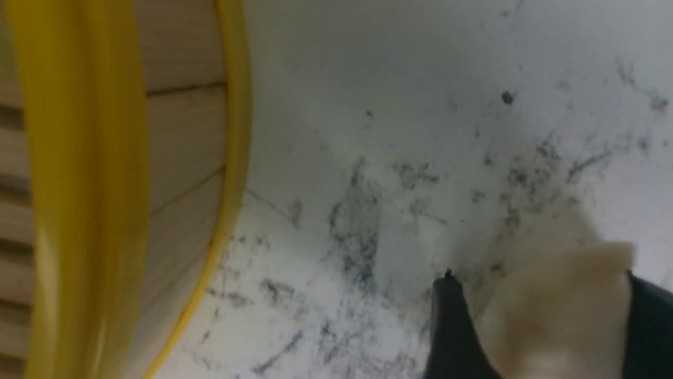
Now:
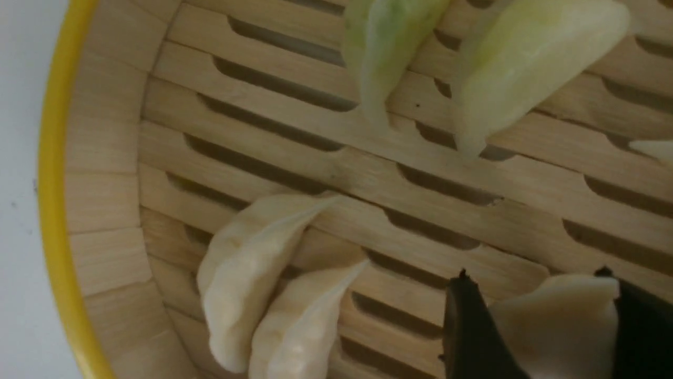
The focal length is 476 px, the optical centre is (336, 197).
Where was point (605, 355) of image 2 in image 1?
on the gripper
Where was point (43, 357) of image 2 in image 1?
out of view
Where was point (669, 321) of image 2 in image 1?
on the gripper
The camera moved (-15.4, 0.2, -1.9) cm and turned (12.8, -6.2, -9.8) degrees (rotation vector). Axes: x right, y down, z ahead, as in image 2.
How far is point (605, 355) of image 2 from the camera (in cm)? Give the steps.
Match in image 1: it moves with the camera, so can't triangulate
Depth: about 10.5 cm
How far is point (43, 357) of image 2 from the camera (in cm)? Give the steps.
Match in image 1: out of view, so can't triangulate
Depth: about 17.4 cm
